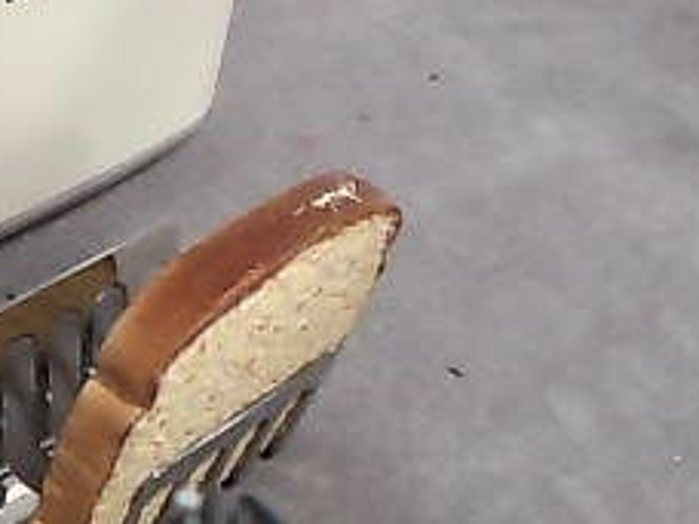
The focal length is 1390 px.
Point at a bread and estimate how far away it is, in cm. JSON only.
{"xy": [271, 292], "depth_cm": 34.0}
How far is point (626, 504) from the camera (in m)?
0.484
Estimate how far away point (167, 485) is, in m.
0.395
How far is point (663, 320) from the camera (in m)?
0.556
